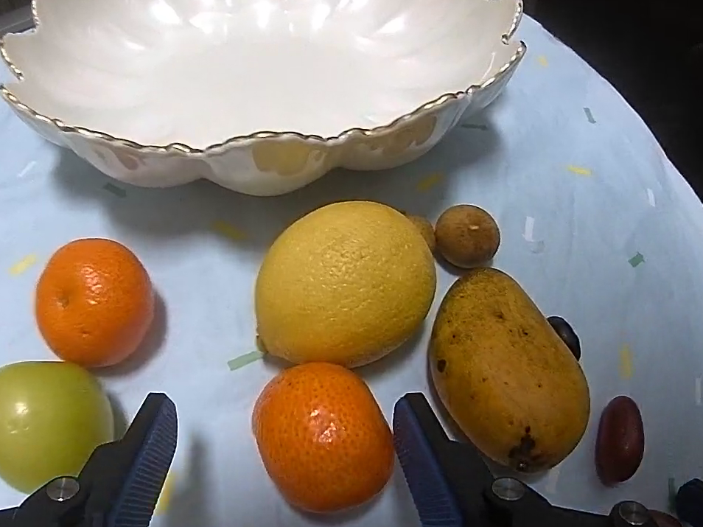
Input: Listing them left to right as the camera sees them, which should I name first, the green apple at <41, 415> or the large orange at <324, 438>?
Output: the green apple
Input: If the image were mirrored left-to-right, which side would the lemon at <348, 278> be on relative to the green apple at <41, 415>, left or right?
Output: left
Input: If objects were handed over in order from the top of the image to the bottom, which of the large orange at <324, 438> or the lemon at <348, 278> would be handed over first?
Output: the lemon
